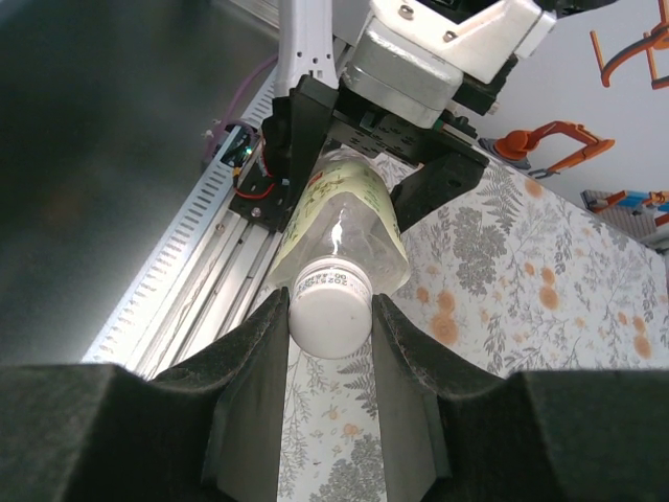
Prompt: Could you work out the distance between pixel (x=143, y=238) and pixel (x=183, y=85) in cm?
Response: Roughly 24.7 centimeters.

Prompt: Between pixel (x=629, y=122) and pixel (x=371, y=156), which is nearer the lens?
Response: Pixel (x=371, y=156).

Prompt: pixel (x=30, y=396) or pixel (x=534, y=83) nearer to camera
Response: Pixel (x=30, y=396).

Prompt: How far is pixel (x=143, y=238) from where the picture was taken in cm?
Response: Roughly 48.4 centimeters.

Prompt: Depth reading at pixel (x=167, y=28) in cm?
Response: Roughly 61.8 centimeters.

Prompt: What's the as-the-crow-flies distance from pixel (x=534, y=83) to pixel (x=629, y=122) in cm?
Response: Roughly 17.5 centimeters.

